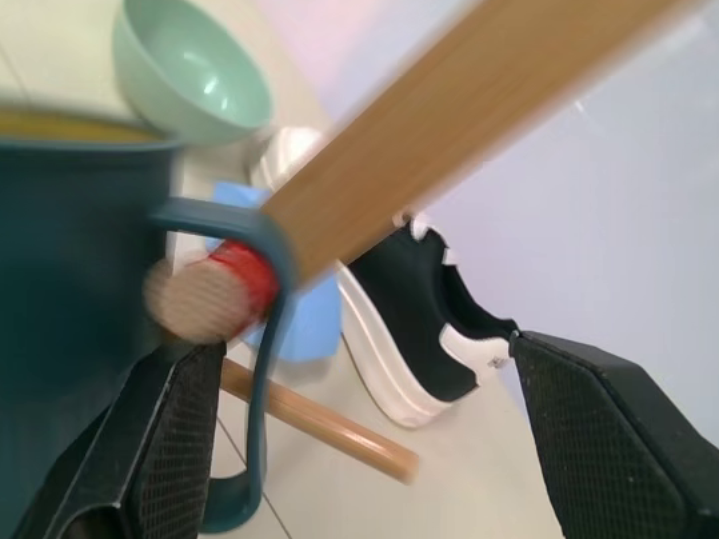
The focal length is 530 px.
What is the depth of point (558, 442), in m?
0.08
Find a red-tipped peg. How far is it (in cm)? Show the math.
Position in the image: (220, 288)
Endpoints: (153, 313), (275, 276)
Size in the image = sqrt((275 - 153)^2 + (313 - 276)^2) = 127 px
Actual size ≈ 2.2 cm
Distance from the camera = focal length * actual size / size in the image = 530 * 2.2 / 127 = 9.2 cm
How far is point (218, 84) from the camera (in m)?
0.42
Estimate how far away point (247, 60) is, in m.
0.43
